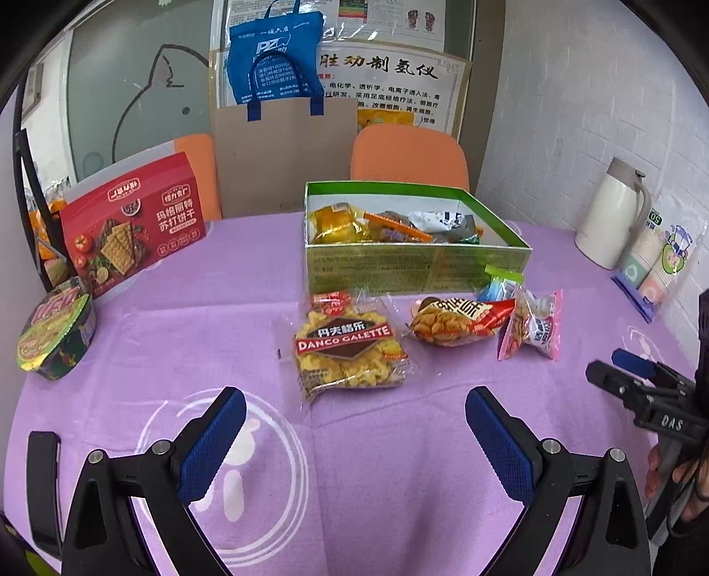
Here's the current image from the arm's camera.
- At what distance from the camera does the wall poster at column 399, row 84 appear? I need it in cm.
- 73.3 centimeters
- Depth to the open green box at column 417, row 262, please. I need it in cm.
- 28.0 centimeters
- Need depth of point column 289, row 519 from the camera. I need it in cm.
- 14.0 centimeters
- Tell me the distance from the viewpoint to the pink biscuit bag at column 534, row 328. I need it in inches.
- 8.9 inches
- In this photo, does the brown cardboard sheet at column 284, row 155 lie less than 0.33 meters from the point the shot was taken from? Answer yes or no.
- No
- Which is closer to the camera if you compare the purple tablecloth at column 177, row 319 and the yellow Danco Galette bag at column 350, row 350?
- The yellow Danco Galette bag
